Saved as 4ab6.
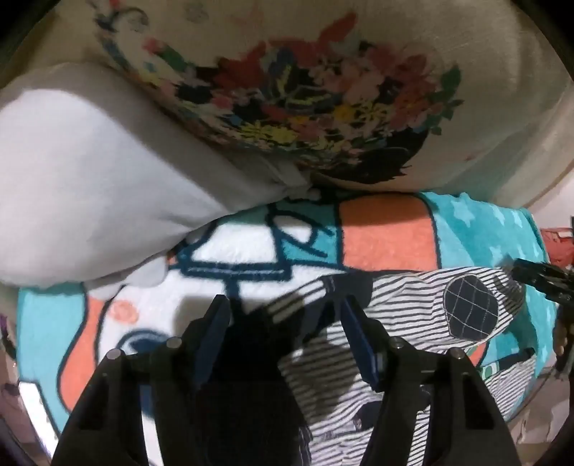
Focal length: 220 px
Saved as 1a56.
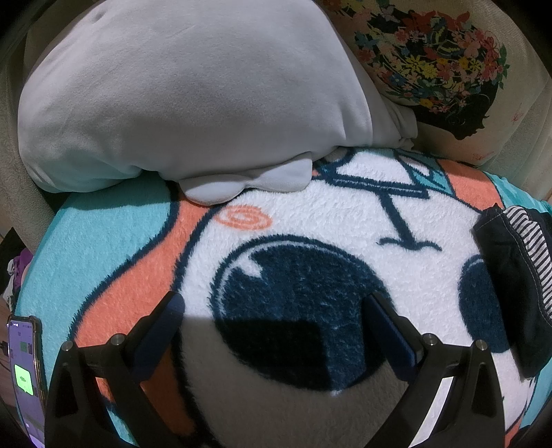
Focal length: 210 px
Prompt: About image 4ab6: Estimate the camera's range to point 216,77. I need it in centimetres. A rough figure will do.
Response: Maybe 7 centimeters.

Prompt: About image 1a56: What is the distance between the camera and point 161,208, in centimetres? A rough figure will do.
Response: Depth: 15 centimeters.

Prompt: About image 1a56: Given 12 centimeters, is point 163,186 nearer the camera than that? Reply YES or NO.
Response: NO.

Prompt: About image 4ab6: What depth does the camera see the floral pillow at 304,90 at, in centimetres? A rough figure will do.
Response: The floral pillow at 304,90 sits about 8 centimeters away.

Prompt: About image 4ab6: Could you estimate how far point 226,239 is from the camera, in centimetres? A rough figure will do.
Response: Estimated at 19 centimeters.

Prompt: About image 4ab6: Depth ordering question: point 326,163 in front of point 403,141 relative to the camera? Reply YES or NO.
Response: NO.

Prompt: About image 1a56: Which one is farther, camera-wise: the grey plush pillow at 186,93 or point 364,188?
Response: The farther one is point 364,188.

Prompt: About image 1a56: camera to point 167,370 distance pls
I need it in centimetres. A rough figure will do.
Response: The depth is 8 centimeters.

